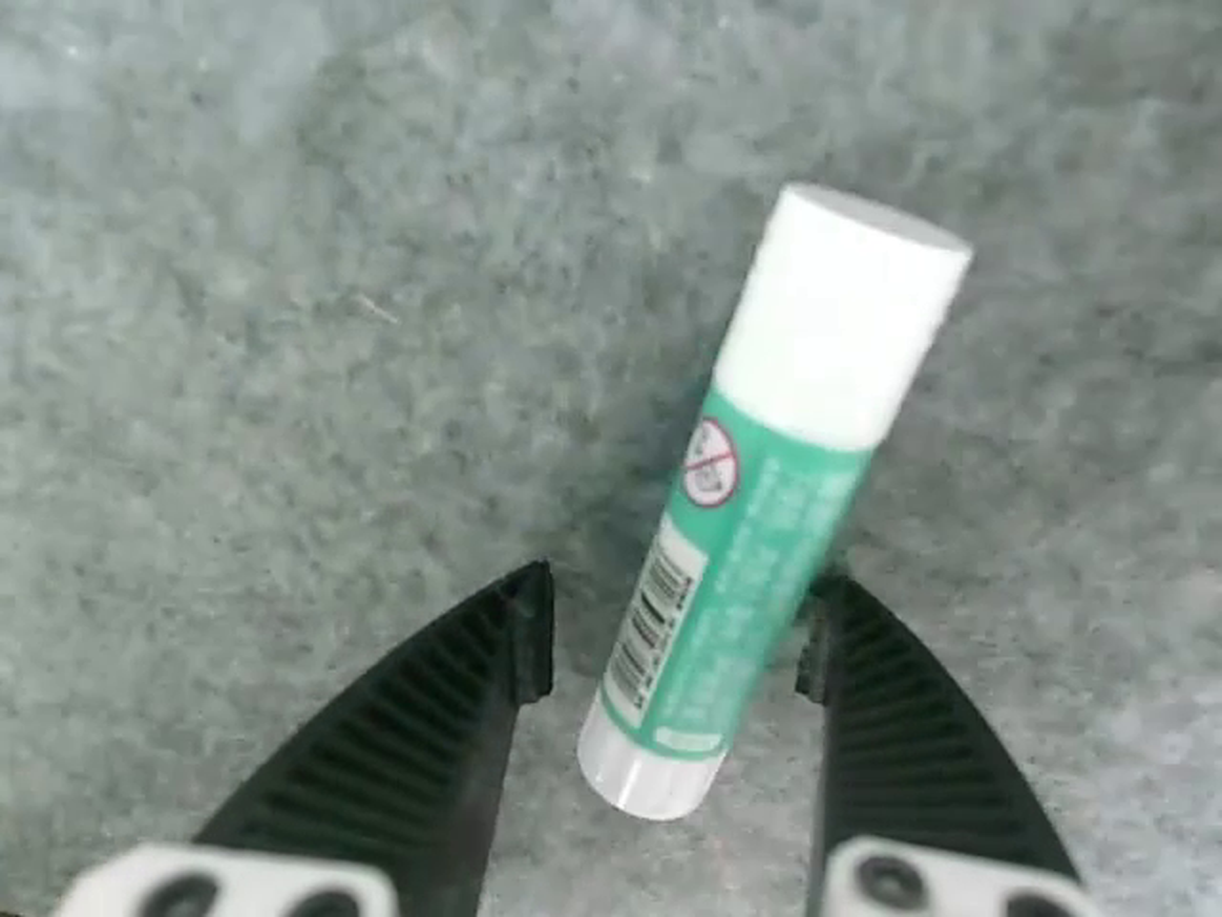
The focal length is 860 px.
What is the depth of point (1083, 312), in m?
0.10
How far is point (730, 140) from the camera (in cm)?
9.3
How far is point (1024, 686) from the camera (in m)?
0.12
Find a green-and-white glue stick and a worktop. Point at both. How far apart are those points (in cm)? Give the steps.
Green-and-white glue stick: at (783, 478), depth ≈ 9.0 cm
Worktop: at (287, 287), depth ≈ 10.5 cm
Gap in the image plane ≈ 6.2 cm
Depth gap = 10.5 - 9.0 = 1.5 cm
Total distance = √(gap in the image plane² + depth gap²) = √(6.2² + 1.5²) = 6.4 cm
